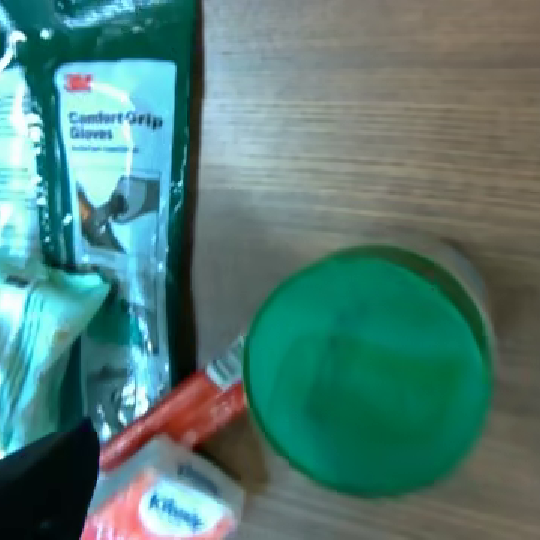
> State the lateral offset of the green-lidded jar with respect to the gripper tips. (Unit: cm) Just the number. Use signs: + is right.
0.9
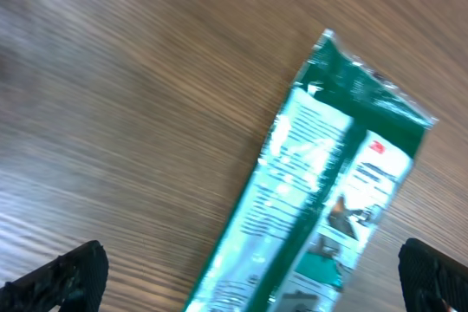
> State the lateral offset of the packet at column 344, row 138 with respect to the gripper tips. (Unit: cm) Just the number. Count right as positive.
7.0
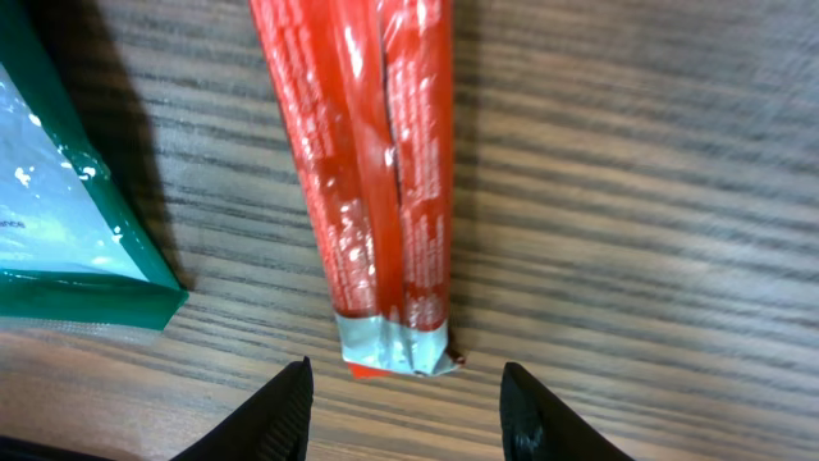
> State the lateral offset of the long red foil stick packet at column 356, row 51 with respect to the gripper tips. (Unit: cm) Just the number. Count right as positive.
-0.7
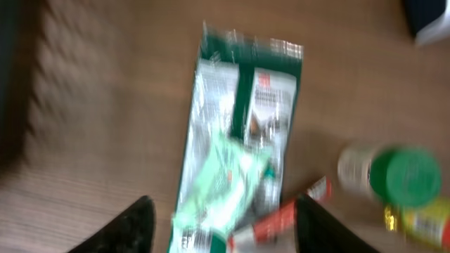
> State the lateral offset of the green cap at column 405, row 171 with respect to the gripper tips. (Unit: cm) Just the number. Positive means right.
18.5
